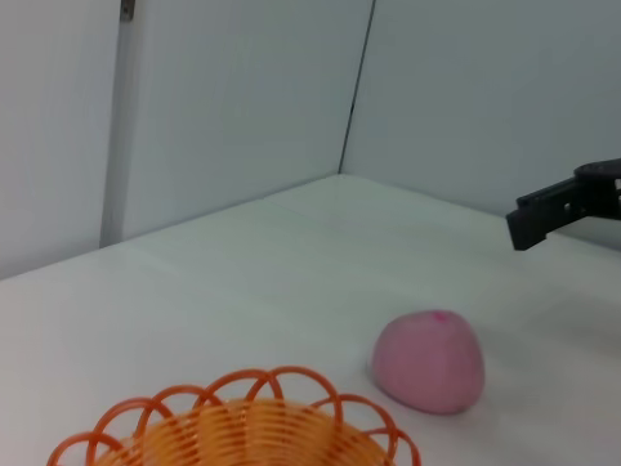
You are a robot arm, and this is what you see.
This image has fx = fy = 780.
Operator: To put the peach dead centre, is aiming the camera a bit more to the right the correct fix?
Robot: yes
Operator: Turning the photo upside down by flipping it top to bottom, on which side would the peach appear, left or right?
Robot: right
